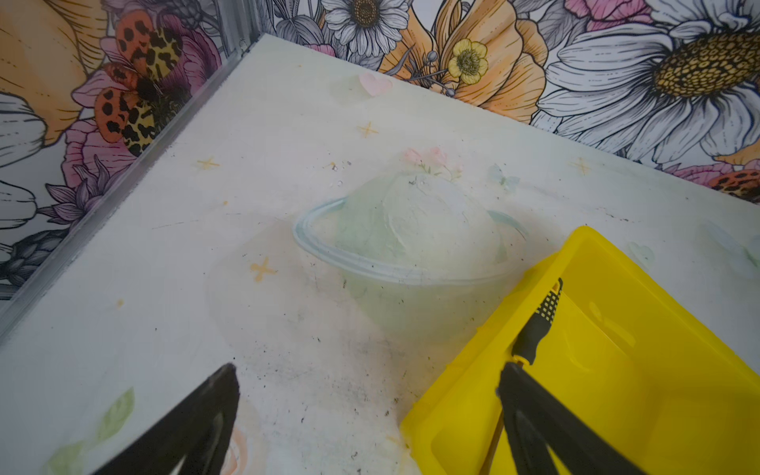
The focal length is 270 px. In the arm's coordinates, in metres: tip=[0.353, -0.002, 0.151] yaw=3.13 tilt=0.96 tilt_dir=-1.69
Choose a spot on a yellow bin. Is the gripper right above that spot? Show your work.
Yellow bin: pixel (631, 363)
Going straight down, the gripper lands at: (346, 380)
Offset right in the image ≈ 0.274 m
Offset up in the image ≈ 0.013 m
Image right, in the arm's axes = (cos(yaw), sin(yaw)) = (cos(3.13), sin(3.13)) = (-1.000, 0.012)
Image up, in the arm's axes = (-sin(yaw), cos(yaw)) = (-0.012, -1.000)
Move = offset right · image right + offset up · image up = 0.274 · (-1.000, 0.012) + 0.013 · (-0.012, -1.000) = (-0.274, -0.010) m
Goal = tip + move = (0.353, -0.002) + (-0.274, -0.010) = (0.079, -0.012) m
Length of the move = √((-0.274)² + (-0.010)²) = 0.274 m
Lined up (within 0.02 m)? 0.274 ≥ 0.02, so no
